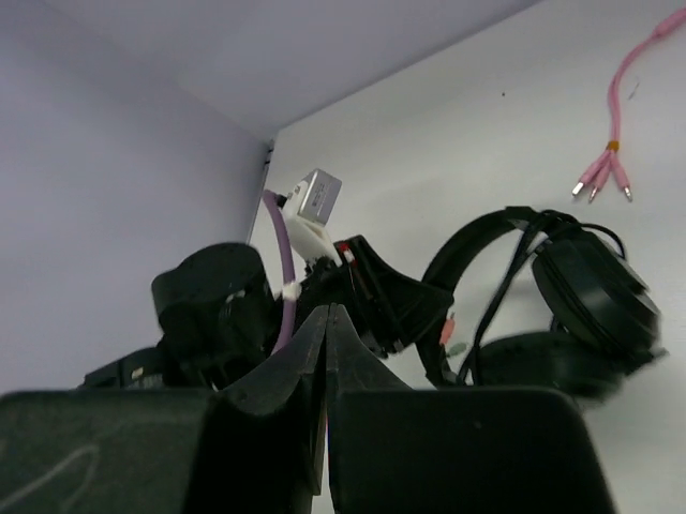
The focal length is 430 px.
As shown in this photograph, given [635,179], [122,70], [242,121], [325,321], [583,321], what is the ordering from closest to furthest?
[325,321], [583,321], [635,179], [122,70], [242,121]

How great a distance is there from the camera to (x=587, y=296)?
10.09 inches

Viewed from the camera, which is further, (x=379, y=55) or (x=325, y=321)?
(x=379, y=55)

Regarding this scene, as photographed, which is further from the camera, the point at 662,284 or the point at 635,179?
the point at 635,179

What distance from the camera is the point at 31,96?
26.28 inches

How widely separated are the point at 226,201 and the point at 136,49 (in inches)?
12.59

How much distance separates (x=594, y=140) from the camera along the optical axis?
1.401ft

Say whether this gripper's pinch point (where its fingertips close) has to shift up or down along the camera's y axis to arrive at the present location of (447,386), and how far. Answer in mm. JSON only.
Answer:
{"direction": "down", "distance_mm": 85}

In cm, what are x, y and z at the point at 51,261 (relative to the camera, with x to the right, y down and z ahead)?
(-46.3, 0.3, 66.1)

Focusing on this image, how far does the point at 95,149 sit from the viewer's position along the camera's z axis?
72.5 cm

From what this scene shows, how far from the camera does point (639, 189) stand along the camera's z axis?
382mm

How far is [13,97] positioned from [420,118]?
62.8 centimetres

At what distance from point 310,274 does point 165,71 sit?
683 mm

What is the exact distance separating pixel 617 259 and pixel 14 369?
763mm

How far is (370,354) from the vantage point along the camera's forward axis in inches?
3.86

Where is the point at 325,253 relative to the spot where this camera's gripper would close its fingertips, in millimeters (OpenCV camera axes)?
(-10, -24, 178)

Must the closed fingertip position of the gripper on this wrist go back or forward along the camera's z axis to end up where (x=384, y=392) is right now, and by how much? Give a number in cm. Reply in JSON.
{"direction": "back", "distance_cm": 11.5}

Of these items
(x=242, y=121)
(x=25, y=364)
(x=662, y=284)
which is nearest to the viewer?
(x=662, y=284)

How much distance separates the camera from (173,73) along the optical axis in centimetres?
81.0

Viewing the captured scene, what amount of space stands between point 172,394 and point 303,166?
78.9cm

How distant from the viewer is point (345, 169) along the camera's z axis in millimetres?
702

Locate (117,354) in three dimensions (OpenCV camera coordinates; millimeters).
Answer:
(-387, 161, 713)

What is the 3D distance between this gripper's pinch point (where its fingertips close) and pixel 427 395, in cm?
11.7

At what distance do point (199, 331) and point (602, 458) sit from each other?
323mm

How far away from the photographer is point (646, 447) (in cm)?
31.6

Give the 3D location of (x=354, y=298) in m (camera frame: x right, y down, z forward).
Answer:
(0.007, 0.029, 0.320)

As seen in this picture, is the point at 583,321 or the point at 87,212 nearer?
the point at 583,321
